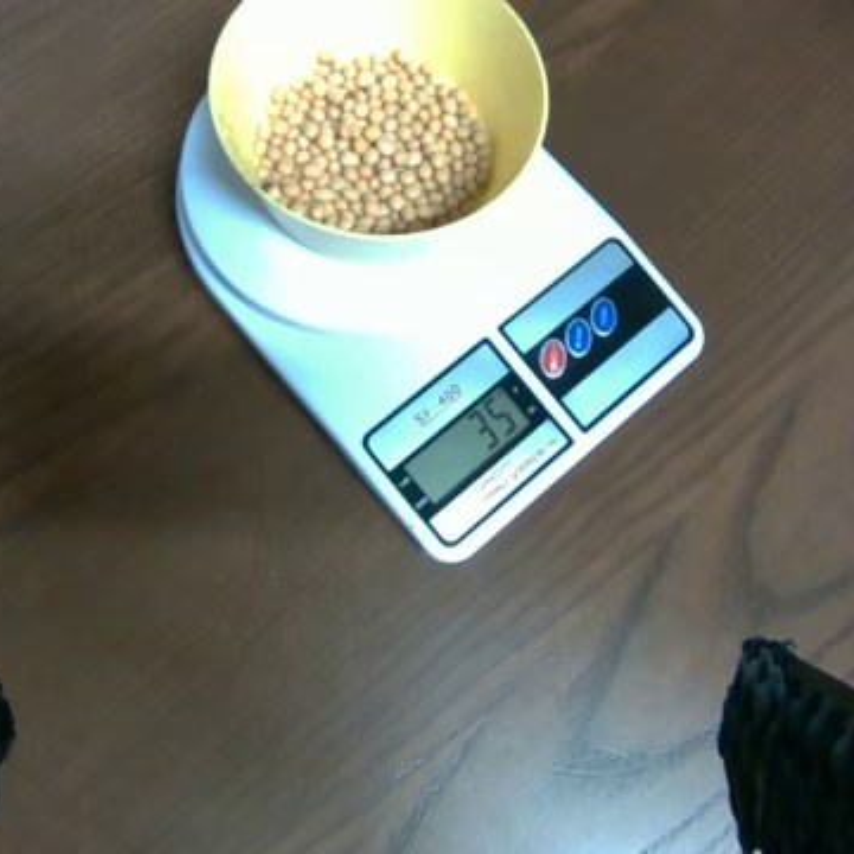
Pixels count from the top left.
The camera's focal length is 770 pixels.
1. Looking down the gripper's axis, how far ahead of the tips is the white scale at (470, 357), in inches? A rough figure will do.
9
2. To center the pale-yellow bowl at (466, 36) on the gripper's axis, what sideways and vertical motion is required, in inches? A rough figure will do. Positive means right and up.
[1, 3]
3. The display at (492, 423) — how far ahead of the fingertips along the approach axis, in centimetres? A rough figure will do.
21
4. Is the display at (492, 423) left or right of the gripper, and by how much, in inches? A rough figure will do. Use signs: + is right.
2
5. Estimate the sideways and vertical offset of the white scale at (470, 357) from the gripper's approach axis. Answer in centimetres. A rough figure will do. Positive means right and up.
[4, -4]
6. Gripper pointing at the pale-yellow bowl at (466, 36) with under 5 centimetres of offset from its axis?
No
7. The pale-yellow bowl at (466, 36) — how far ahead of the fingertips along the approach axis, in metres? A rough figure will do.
0.26
